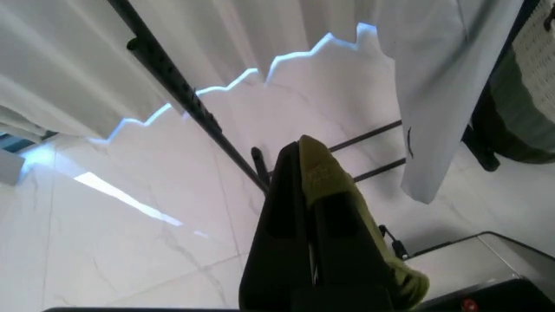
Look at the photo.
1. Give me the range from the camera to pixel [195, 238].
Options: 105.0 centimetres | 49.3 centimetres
105.0 centimetres
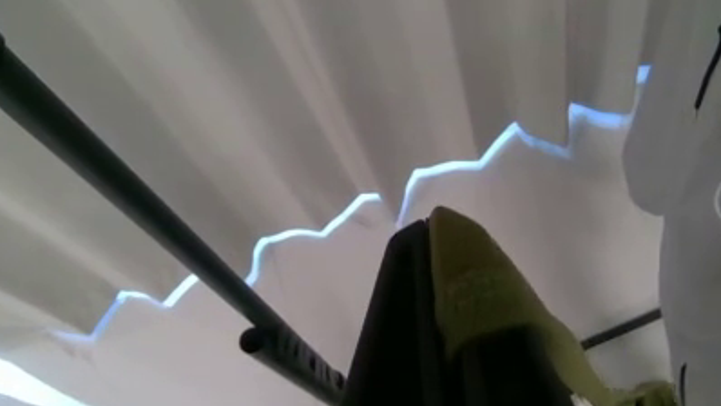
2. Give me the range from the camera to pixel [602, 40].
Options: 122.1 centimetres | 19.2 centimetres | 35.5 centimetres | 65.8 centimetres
122.1 centimetres
